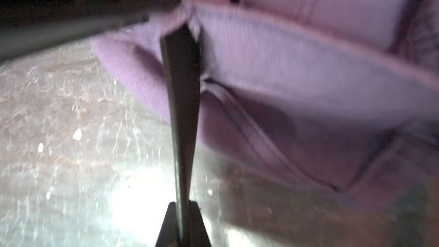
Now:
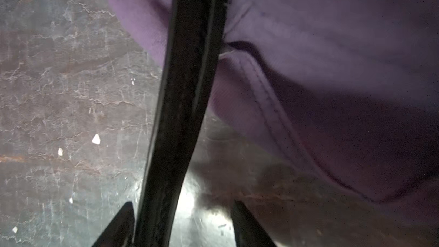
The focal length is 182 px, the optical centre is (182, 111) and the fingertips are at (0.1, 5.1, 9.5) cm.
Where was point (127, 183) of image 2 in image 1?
[105, 174]
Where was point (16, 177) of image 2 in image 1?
out of view
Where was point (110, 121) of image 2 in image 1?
[92, 116]
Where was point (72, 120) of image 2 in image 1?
[54, 116]
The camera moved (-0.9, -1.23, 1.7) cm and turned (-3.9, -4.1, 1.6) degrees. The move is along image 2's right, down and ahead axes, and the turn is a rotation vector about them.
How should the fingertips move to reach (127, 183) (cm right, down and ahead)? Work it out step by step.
In image 1: (105, 174)
Lens distortion: small
With the camera's turn undone = (105, 174) rotated by (3.9, 4.1, -1.6) degrees = (123, 161)
Shift in y = 161 − 183 = -22 px
Pixels from centre = 161 − 111 = 50 px
Depth = (focal length × move down − pixels from centre × move ahead) ÷ shift = (182 × (-1.23) − 50 × 1.7) ÷ (-22) = (-223.86 − 85) ÷ (-22) = -308.86 ÷ (-22) = 14.0 cm
Right of the camera ≈ -4.2 cm
Down from the camera ≈ 5.1 cm
Offset = (right, down, depth) − fingertips = (-4.2, 5.1, 14.0) − (0.1, 5.1, 9.5) = (-4.3, 0.0, 4.5) cm
Between the fingers? no
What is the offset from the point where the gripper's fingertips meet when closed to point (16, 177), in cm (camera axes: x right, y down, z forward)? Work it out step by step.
In image 1: out of view, so can't triangulate
Estimated depth ≈ 21.0 cm
Right of the camera ≈ -19.2 cm
Down from the camera ≈ 7.1 cm
Offset = (right, down, depth) − fingertips = (-19.2, 7.1, 21.0) − (0.1, 5.1, 9.5) = (-19.3, 2.0, 11.5) cm
Between the fingers? no
